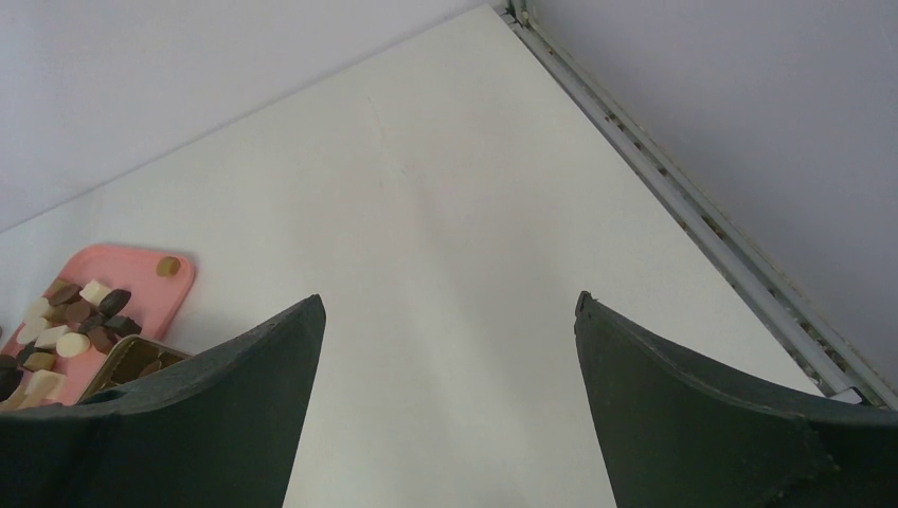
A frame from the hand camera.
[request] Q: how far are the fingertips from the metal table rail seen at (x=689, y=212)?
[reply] 0.40m
